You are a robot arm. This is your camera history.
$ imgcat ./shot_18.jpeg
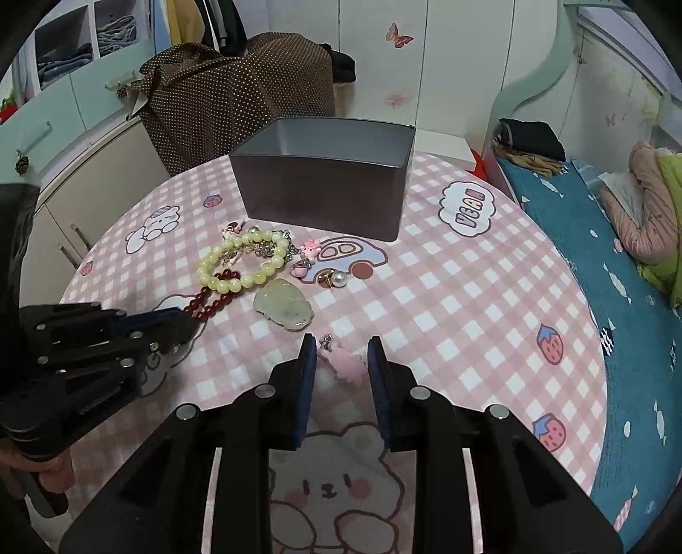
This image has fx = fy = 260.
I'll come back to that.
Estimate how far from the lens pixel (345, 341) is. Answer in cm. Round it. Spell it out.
Sixteen centimetres
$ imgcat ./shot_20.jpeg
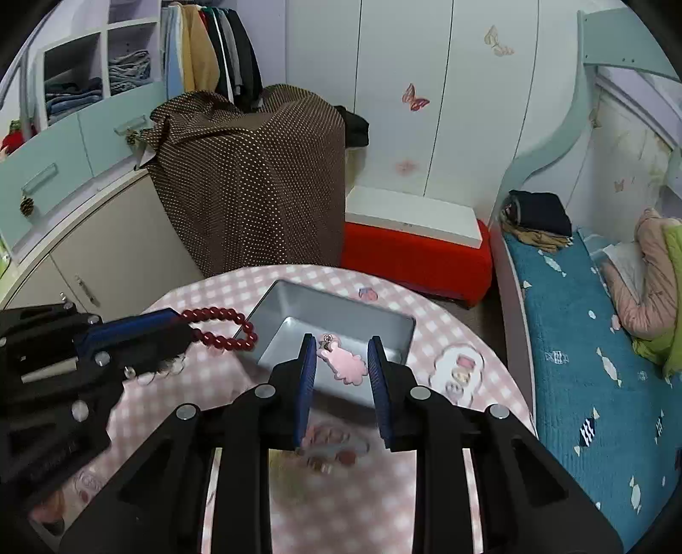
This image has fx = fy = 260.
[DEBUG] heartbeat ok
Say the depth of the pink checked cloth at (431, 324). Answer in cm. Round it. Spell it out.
Thirty-one centimetres
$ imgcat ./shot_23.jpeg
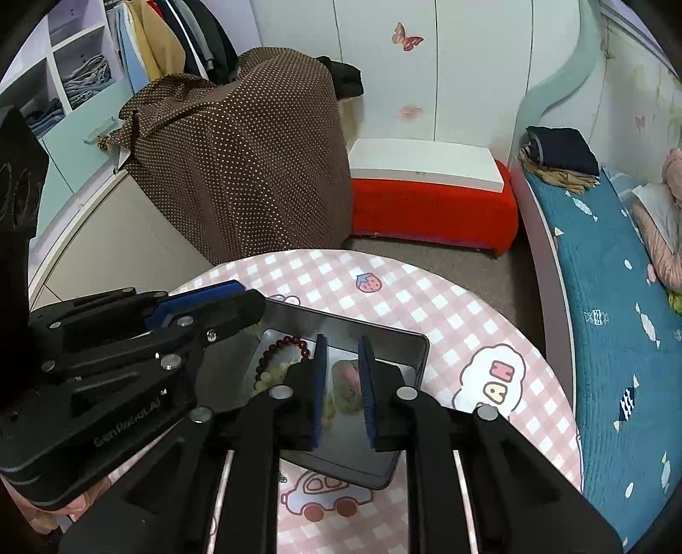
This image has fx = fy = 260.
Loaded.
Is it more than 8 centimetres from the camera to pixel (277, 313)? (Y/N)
Y
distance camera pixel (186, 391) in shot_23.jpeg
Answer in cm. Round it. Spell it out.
Seven centimetres
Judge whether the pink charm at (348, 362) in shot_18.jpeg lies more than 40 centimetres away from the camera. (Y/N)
N
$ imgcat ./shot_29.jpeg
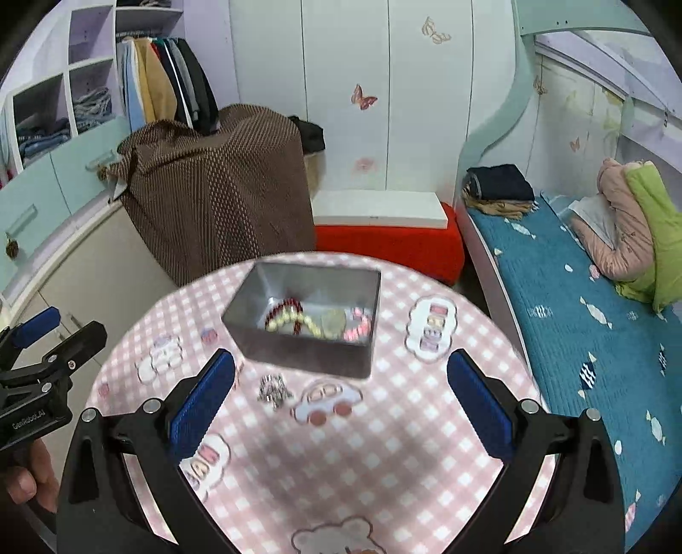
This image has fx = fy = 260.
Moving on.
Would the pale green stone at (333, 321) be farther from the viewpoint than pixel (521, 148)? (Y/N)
N
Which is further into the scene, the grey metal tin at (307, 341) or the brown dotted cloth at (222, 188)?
The brown dotted cloth
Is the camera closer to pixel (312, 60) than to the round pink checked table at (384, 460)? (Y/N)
N
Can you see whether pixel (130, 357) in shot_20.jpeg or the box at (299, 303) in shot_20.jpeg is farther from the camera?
The box at (299, 303) in shot_20.jpeg
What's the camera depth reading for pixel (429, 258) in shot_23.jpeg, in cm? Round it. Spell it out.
One hundred eleven centimetres
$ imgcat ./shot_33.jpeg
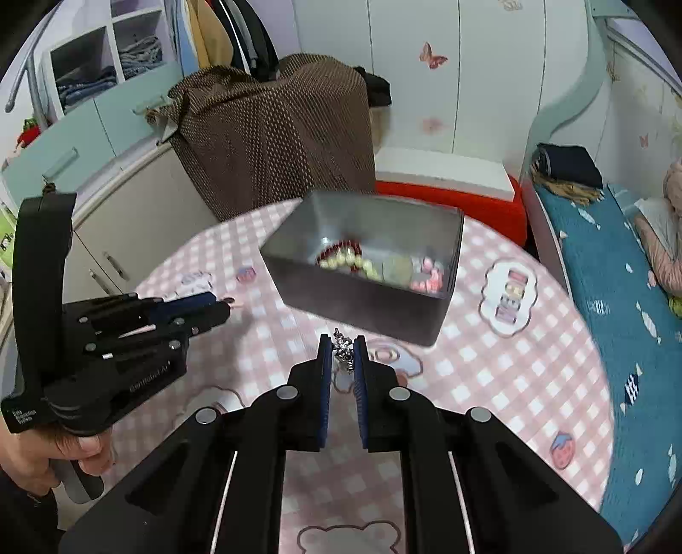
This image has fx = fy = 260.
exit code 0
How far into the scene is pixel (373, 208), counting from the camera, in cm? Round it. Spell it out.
Twenty-three centimetres
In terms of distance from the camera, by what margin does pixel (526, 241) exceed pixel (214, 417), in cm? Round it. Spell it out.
Ninety-four centimetres
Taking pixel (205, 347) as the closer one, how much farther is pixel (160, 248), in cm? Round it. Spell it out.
Fifty-one centimetres
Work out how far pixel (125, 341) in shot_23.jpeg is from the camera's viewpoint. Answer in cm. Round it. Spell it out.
Seven centimetres
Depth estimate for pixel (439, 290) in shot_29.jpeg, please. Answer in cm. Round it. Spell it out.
Thirty-three centimetres
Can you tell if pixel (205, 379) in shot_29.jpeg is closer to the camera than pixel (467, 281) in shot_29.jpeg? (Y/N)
Y
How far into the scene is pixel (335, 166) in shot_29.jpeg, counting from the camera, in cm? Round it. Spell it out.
One hundred twenty-nine centimetres
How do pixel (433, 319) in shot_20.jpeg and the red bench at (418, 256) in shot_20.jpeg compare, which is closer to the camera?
Pixel (433, 319) in shot_20.jpeg
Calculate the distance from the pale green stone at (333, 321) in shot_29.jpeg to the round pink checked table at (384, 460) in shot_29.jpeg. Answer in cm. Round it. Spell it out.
Sixteen centimetres
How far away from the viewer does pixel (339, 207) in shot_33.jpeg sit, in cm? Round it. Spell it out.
Twenty-five centimetres
